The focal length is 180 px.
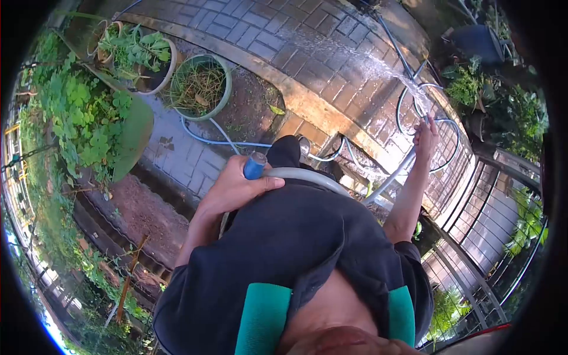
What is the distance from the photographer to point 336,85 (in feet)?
3.553

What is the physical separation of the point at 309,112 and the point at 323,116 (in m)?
0.099

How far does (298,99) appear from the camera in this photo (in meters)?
1.125

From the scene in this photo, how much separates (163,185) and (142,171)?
1.041 feet

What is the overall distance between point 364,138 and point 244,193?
1187 millimetres

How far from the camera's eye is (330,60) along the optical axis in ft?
3.267

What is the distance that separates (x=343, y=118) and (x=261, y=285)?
1217 mm

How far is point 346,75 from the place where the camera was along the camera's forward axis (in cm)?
103.9

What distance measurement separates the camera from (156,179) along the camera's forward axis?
136.8cm

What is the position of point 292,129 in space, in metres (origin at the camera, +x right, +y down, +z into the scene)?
(0.099, -0.304, 1.201)

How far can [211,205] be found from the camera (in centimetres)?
25.0

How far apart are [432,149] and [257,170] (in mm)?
446

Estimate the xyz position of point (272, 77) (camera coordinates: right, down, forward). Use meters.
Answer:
(-0.033, -0.628, 1.064)

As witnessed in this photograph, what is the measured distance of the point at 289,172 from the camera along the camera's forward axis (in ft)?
0.940

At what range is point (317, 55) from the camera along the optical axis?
99.3 cm

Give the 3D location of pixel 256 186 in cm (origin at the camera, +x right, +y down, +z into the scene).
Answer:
(-3.1, 1.8, 26.3)

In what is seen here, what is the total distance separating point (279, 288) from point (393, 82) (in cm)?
144.8

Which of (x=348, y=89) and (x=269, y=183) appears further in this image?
(x=348, y=89)

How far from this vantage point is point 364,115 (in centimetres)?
113.0
